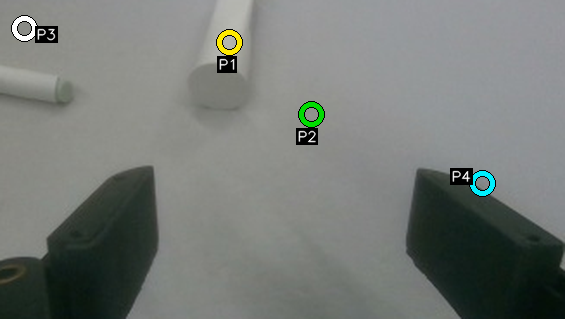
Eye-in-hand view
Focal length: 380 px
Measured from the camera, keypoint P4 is 16.3 cm away.
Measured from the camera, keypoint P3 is 19.7 cm away.
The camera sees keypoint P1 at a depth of 16.5 cm.
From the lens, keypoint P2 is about 17.7 cm away.
